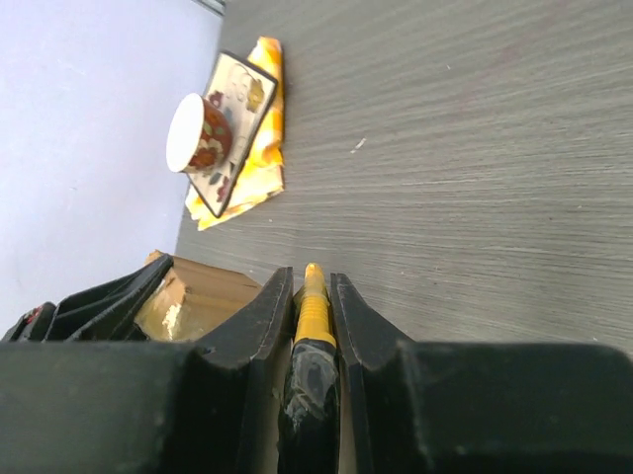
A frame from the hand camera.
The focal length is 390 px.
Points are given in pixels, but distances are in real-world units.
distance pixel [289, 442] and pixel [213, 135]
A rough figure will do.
51 cm
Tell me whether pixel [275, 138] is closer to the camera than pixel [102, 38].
yes
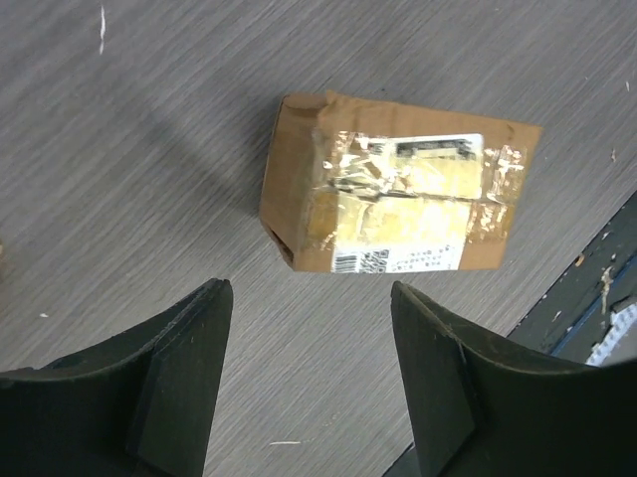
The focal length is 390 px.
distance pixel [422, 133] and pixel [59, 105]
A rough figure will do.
19 cm
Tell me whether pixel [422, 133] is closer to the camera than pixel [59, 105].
yes
